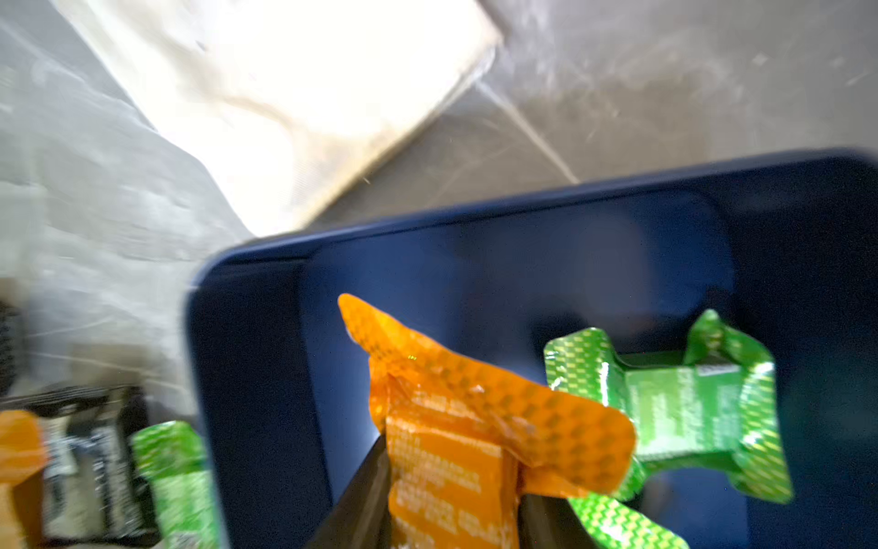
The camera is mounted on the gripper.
(1) If the image were rotated a full 360 degrees, which side would the navy storage box at (751,237) be on, left or right?
Solution: Right
(2) Would the left-right distance between the green packet at (696,399) and the orange packet at (489,437) start shrinking if the green packet at (696,399) rolled toward the right of the picture?
Solution: No
(3) If the robot turns its camera a little to the right, does the navy storage box at (751,237) move toward the middle of the view?
Solution: Yes
(4) To bring the camera into contact with one of the green packet at (696,399) or the orange packet at (489,437), which needs less travel?
Solution: The orange packet
(5) If the camera were rotated 180 degrees about its viewing axis, would the green packet at (696,399) appear to the left of the gripper?
Solution: Yes
